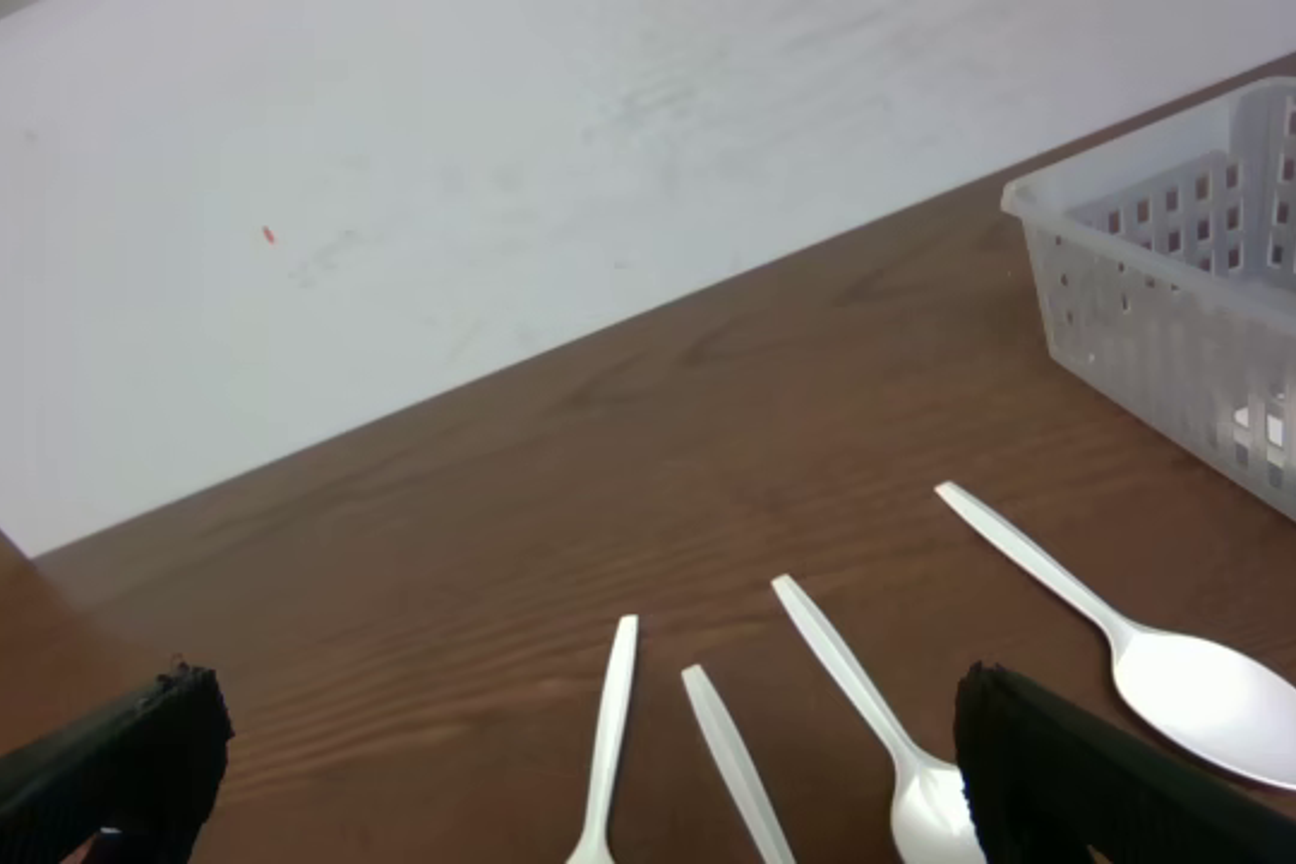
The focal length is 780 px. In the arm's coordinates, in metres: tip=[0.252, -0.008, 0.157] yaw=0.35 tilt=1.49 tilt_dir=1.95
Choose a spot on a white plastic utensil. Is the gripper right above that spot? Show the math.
White plastic utensil: at (728, 747)
Spot straight below the gripper: below the picture
Offset right in the picture ≈ -0.008 m
Offset up in the picture ≈ 0.113 m
Picture right, in the arm's axes = (cos(yaw), sin(yaw)) = (cos(0.35), sin(0.35)) = (0.939, 0.343)
Picture up, in the arm's axes = (-sin(yaw), cos(yaw)) = (-0.343, 0.939)
Move = offset right * picture right + offset up * picture up = -0.008 * (0.939, 0.343) + 0.113 * (-0.343, 0.939) = (-0.046, 0.103) m
Target = tip + move = (0.252, -0.008) + (-0.046, 0.103) = (0.206, 0.095) m
Length of the move = sqrt((-0.046)^2 + 0.103^2) = 0.113 m
Lined up (within 0.02 m)? 0.113 >= 0.02, so no
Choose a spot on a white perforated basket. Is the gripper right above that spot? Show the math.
White perforated basket: at (1186, 217)
Spot straight below the gripper: below the picture
Offset right in the picture ≈ 0.250 m
Offset up in the picture ≈ 0.289 m
Picture right, in the arm's axes = (cos(yaw), sin(yaw)) = (cos(0.35), sin(0.35)) = (0.939, 0.343)
Picture up, in the arm's axes = (-sin(yaw), cos(yaw)) = (-0.343, 0.939)
Move = offset right * picture right + offset up * picture up = 0.250 * (0.939, 0.343) + 0.289 * (-0.343, 0.939) = (0.136, 0.357) m
Target = tip + move = (0.252, -0.008) + (0.136, 0.357) = (0.388, 0.349) m
Length of the move = sqrt(0.136^2 + 0.357^2) = 0.382 m
Lined up (within 0.02 m)? 0.382 >= 0.02, so no
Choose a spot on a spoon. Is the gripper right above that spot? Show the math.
Spoon: at (1213, 699)
Spot straight below the gripper: below the picture
Offset right in the picture ≈ 0.132 m
Offset up in the picture ≈ 0.086 m
Picture right, in the arm's axes = (cos(yaw), sin(yaw)) = (cos(0.35), sin(0.35)) = (0.939, 0.343)
Picture up, in the arm's axes = (-sin(yaw), cos(yaw)) = (-0.343, 0.939)
Move = offset right * picture right + offset up * picture up = 0.132 * (0.939, 0.343) + 0.086 * (-0.343, 0.939) = (0.094, 0.126) m
Target = tip + move = (0.252, -0.008) + (0.094, 0.126) = (0.346, 0.118) m
Length of the move = sqrt(0.094^2 + 0.126^2) = 0.157 m
Lined up (within 0.02 m)? 0.157 >= 0.02, so no
